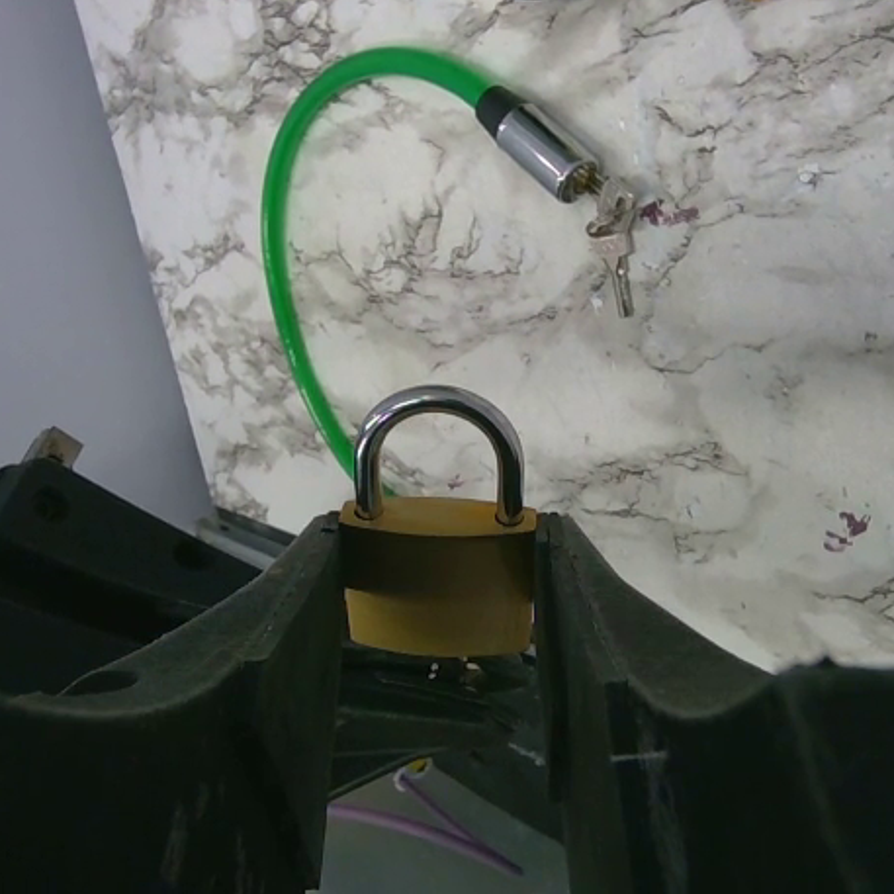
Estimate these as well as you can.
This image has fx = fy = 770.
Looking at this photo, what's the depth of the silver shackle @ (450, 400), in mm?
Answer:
127 mm
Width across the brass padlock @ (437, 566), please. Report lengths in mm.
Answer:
35 mm
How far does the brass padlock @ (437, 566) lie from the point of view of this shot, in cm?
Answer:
13.7 cm
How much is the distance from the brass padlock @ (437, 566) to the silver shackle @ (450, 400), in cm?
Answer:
3.1 cm
